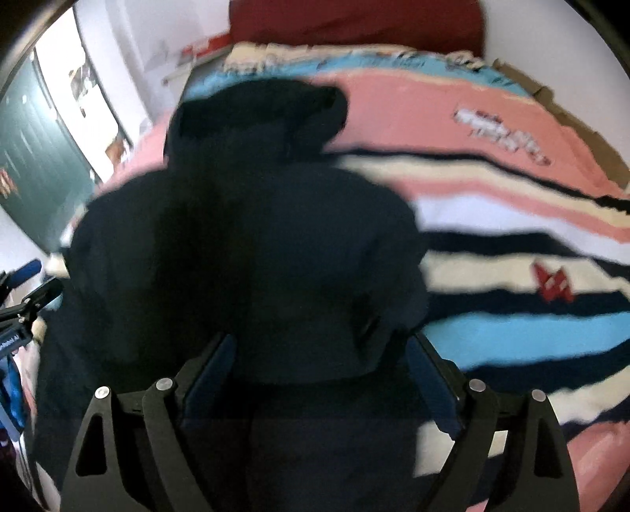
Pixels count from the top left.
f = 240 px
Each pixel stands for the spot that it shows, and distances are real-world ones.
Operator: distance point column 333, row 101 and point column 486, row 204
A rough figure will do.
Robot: 26cm
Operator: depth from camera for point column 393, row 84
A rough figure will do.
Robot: 52cm
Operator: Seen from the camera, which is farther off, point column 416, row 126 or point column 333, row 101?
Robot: point column 416, row 126
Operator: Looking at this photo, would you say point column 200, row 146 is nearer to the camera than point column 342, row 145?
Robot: yes
